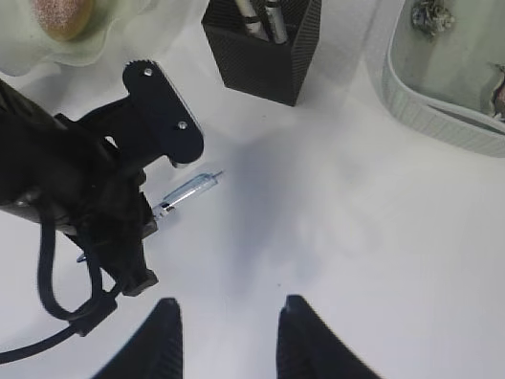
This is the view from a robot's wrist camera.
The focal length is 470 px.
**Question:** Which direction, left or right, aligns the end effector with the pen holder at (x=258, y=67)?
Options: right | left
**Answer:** right

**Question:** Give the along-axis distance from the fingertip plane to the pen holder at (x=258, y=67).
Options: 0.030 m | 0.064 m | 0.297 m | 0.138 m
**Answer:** 0.297 m

